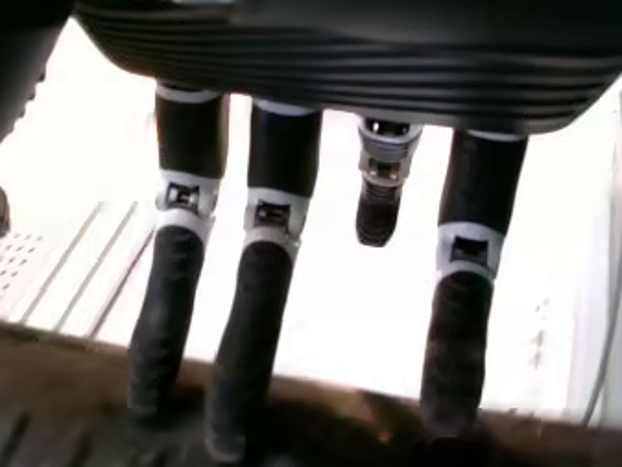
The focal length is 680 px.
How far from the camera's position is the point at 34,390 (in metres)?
0.151

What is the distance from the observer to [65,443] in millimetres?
140

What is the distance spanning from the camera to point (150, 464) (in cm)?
13.4

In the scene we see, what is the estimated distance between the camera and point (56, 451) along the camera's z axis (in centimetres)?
13.9

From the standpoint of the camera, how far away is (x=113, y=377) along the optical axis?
0.151m
